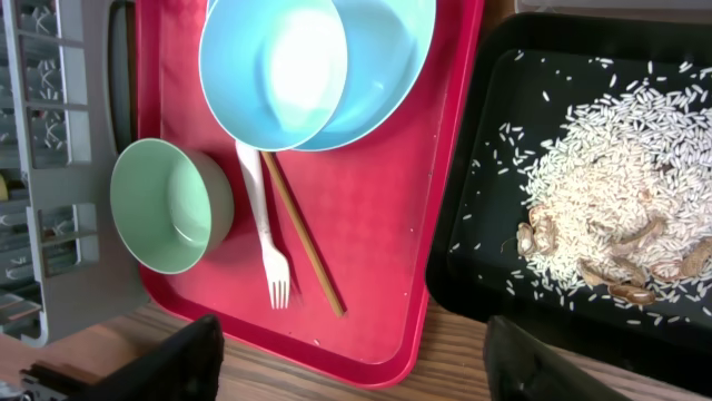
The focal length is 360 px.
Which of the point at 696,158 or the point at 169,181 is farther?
the point at 169,181

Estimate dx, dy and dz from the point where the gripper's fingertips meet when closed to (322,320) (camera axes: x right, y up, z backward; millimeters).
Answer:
(-27, -74, -230)

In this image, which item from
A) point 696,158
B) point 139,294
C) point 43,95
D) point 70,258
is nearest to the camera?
point 696,158

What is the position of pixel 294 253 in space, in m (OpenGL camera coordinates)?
(-0.052, -0.048, -0.324)

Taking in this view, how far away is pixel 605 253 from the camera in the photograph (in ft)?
0.758

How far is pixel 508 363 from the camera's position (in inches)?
3.14

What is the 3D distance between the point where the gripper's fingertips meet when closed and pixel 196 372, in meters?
0.038

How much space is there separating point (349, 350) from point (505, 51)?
0.266m

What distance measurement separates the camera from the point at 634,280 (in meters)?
0.228

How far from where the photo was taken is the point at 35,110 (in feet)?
0.954

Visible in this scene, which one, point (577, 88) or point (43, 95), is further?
point (43, 95)

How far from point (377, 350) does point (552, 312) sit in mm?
141

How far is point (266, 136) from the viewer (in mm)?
278

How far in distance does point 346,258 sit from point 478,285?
10.7 centimetres

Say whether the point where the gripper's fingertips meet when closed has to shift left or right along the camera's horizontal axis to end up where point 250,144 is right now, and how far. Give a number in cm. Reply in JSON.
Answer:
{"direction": "left", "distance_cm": 7.4}

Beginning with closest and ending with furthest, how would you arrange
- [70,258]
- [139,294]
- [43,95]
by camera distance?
[43,95] → [70,258] → [139,294]

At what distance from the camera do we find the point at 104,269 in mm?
350

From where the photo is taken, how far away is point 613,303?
0.239 meters

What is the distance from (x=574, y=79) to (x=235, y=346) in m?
0.374

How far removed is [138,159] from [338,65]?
202 mm

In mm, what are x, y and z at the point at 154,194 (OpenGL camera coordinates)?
(-195, 5, -353)

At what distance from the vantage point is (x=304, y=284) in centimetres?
32.5

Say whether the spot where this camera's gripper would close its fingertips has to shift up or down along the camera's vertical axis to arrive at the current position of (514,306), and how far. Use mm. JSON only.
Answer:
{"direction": "down", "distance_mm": 42}

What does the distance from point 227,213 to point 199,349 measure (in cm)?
25.2

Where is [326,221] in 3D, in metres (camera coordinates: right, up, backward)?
(-0.022, -0.018, -0.306)

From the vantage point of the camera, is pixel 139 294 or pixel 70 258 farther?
pixel 139 294

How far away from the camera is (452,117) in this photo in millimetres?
250
